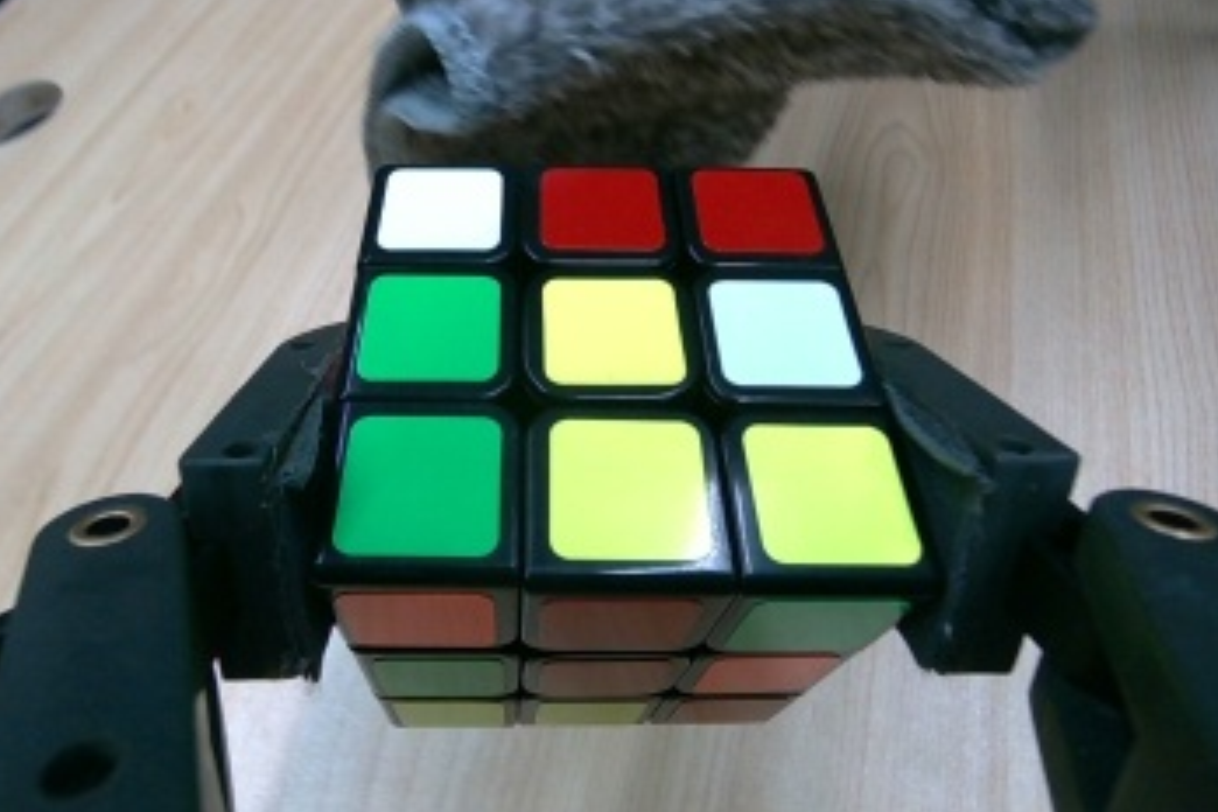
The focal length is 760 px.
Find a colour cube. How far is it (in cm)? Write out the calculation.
Location: (628, 547)
Edge pixels: (337, 448), (897, 448)
Apparent size = 897 - 337 = 560 px
Physical size ~ 5.5 cm
Distance from the camera = focal length * physical size / apparent size = 760 * 5.5 / 560 = 7.5 cm
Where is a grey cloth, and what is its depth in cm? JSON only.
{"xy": [680, 43], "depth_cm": 15.2}
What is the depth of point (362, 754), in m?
0.180
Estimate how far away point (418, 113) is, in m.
0.157
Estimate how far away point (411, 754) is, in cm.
17.8
